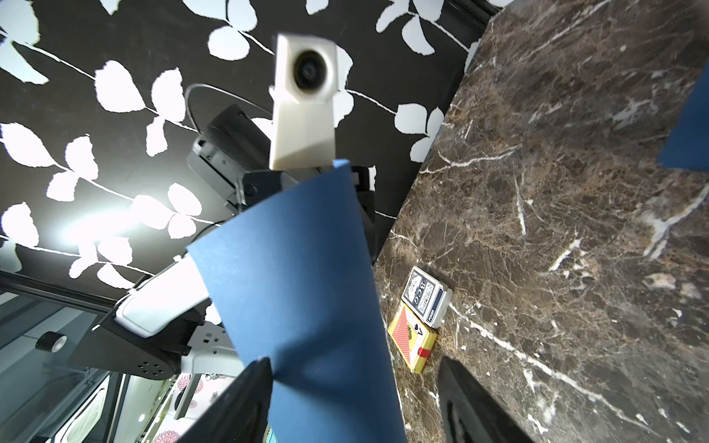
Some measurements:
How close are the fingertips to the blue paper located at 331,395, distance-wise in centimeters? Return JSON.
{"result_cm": 1.3}
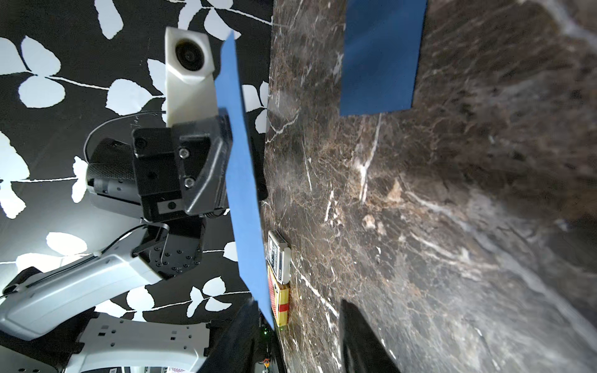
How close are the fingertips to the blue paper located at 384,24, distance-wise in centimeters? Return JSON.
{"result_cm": 17.9}
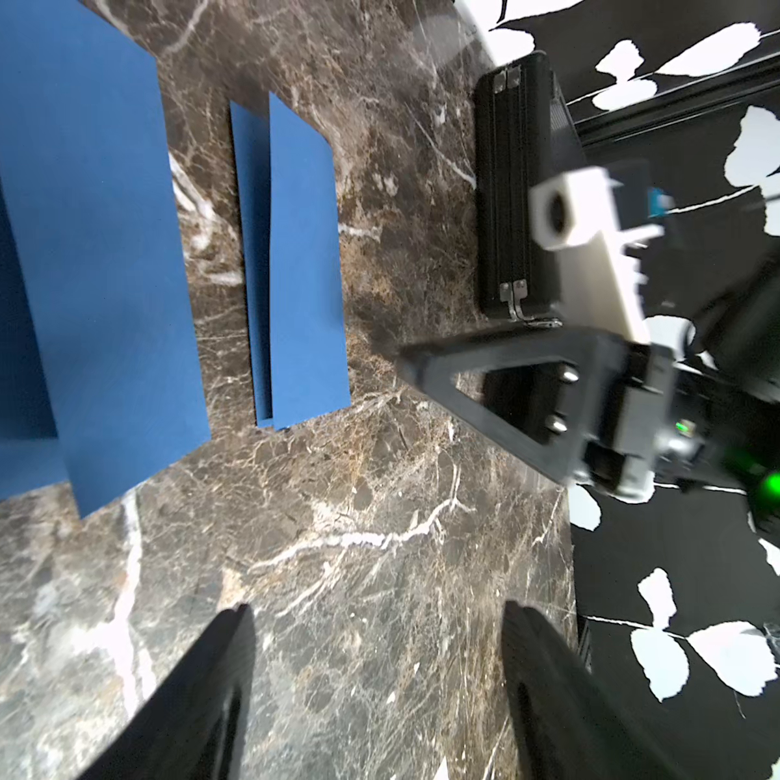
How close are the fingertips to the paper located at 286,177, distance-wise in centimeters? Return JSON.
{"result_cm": 15.8}
